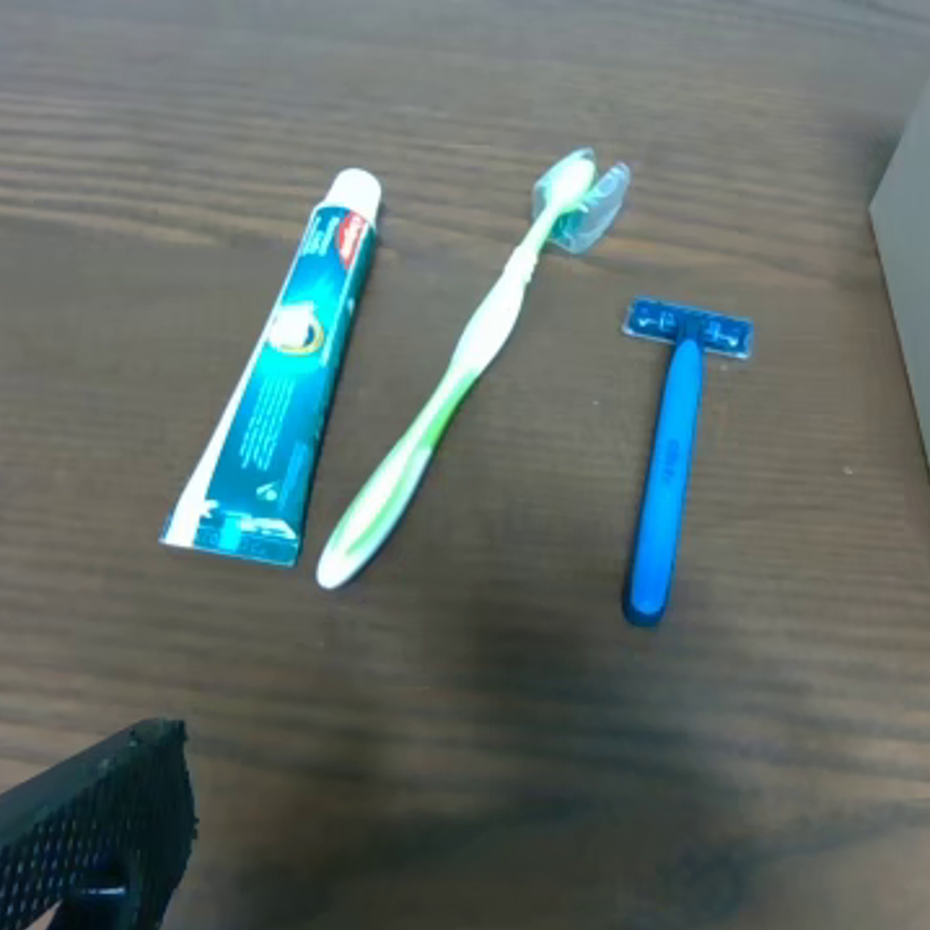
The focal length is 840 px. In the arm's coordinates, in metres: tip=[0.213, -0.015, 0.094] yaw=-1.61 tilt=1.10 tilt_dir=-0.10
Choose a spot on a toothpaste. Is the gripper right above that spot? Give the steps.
Toothpaste: pixel (237, 519)
Where the gripper would land: (513, 918)
Gap right in the picture ≈ -0.077 m
Gap up in the picture ≈ 0.089 m
Picture right, in the arm's axes = (cos(yaw), sin(yaw)) = (cos(-1.61), sin(-1.61)) = (-0.039, -0.999)
Picture up, in the arm's axes = (-sin(yaw), cos(yaw)) = (0.999, -0.039)
Move = gap right × picture right + gap up × picture up = -0.077 × (-0.039, -0.999) + 0.089 × (0.999, -0.039) = (0.092, 0.073) m
Target = tip + move = (0.213, -0.015) + (0.092, 0.073) = (0.305, 0.058) m
Length of the move = √(0.092² + 0.073²) = 0.117 m
Lined up (within 0.02 m)? 0.117 ≥ 0.02, so no
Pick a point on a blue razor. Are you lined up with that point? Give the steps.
Blue razor: pixel (703, 332)
Where the gripper would land: (513, 918)
Gap right in the picture ≈ 0.054 m
Gap up in the picture ≈ 0.173 m
Picture right, in the arm's axes = (cos(yaw), sin(yaw)) = (cos(-1.61), sin(-1.61)) = (-0.039, -0.999)
Picture up, in the arm's axes = (-sin(yaw), cos(yaw)) = (0.999, -0.039)
Move = gap right × picture right + gap up × picture up = 0.054 × (-0.039, -0.999) + 0.173 × (0.999, -0.039) = (0.171, -0.061) m
Target = tip + move = (0.213, -0.015) + (0.171, -0.061) = (0.384, -0.076) m
Length of the move = √(0.171² + (-0.061)²) = 0.182 m
Lined up (within 0.02 m)? 0.182 ≥ 0.02, so no
